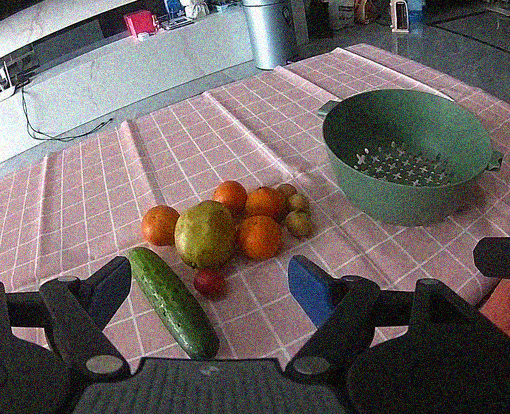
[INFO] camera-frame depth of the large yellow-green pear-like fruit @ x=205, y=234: 34.0 centimetres.
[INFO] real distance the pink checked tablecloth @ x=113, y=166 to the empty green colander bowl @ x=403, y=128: 43.9 centimetres.
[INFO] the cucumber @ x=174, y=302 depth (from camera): 30.4 centimetres.
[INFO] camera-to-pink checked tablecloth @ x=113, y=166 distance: 53.4 centimetres.
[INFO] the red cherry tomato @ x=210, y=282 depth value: 32.9 centimetres.
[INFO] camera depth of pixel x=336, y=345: 7.1 centimetres.
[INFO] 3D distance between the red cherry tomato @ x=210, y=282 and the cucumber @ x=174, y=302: 4.1 centimetres.
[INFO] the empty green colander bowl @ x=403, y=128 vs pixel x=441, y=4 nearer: The empty green colander bowl @ x=403, y=128.
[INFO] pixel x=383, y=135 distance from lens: 44.0 centimetres.
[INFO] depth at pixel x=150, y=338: 30.5 centimetres.
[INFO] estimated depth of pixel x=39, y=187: 52.7 centimetres.
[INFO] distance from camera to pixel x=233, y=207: 39.1 centimetres.
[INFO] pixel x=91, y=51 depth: 159.0 centimetres.
